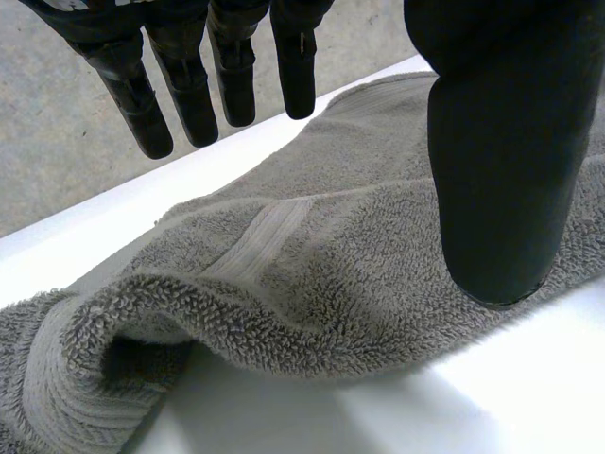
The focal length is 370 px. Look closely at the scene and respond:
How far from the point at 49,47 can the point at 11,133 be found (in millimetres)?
144

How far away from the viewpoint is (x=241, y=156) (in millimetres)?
574

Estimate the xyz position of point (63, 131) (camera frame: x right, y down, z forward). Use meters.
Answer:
(-0.389, -0.160, 0.598)

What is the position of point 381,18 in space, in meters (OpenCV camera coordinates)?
(0.171, -0.465, 0.809)

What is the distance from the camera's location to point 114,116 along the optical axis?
626 millimetres

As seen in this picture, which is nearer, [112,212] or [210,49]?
[112,212]

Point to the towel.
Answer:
[312, 275]

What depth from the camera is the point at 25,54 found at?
0.547 meters

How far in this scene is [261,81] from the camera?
0.726 m

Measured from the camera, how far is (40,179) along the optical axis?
1.972 ft

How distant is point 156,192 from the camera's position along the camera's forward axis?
1.748 feet

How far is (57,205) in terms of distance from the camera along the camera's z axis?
0.623m

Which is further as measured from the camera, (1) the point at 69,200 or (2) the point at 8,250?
(1) the point at 69,200

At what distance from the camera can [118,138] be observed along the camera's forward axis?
638mm

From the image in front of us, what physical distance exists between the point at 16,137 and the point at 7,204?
0.109m

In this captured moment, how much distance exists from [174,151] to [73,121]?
0.537 feet

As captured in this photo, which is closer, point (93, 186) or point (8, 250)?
point (8, 250)

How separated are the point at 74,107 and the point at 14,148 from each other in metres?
0.110
